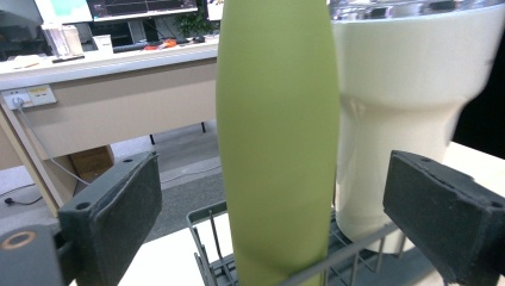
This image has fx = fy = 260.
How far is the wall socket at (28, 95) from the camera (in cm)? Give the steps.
Physical size ≈ 8.5 cm
Edge pixels: (27, 87), (30, 107)
Size in pixels = √((30 - 27)² + (107 - 87)²) = 20 px
Depth = focal length · physical size / size in pixels = 260 · 8.5 / 20 = 110.5 cm
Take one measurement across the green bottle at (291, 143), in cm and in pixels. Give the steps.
Physical size ≈ 6.1 cm
Edge pixels: (219, 143), (336, 143)
Size in pixels = 336 - 219 = 117 px
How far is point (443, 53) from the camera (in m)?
0.139
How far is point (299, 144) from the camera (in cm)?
12.2
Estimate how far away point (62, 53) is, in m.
1.277
